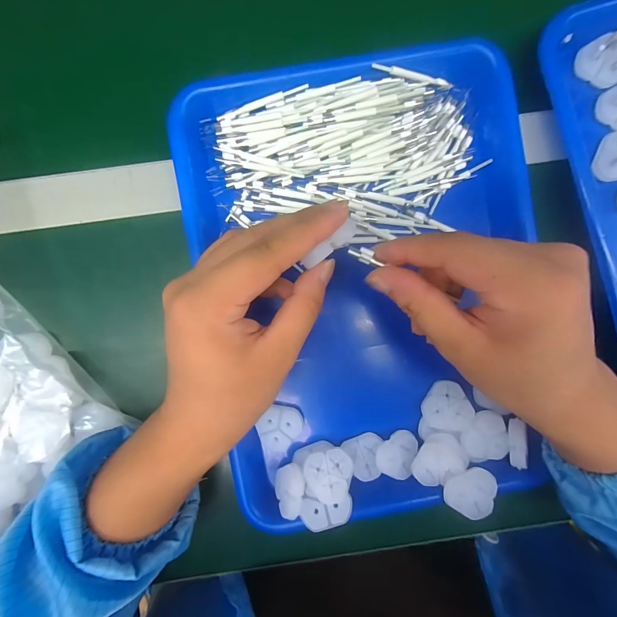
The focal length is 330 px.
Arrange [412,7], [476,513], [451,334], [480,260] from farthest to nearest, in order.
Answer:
[412,7]
[476,513]
[451,334]
[480,260]

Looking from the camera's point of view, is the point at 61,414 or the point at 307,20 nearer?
the point at 61,414

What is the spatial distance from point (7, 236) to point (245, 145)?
0.582 feet

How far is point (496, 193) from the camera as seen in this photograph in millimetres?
256

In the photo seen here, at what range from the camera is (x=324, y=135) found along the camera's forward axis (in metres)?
0.244

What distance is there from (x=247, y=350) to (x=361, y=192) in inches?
6.14

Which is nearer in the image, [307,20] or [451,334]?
[451,334]

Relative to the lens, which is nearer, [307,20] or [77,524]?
[77,524]

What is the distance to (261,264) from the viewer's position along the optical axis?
0.512 feet

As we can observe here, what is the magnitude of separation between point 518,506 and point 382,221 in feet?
0.848

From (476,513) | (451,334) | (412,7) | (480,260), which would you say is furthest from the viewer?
(412,7)

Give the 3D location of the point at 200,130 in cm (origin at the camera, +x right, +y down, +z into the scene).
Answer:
(-8.2, -13.4, 25.4)

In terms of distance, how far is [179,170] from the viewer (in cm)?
24.0

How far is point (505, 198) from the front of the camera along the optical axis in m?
0.251

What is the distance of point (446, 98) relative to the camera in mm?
257

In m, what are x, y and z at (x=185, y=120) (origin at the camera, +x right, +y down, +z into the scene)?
(-0.086, -0.132, 0.237)

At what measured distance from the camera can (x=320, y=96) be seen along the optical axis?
9.44 inches

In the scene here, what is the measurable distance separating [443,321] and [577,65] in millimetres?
254

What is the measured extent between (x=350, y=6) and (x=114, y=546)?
90.6cm

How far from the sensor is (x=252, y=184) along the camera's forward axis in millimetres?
252

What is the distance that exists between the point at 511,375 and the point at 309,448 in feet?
0.517

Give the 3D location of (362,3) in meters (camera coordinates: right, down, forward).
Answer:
(0.107, -0.604, 0.667)

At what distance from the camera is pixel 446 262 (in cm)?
16.1
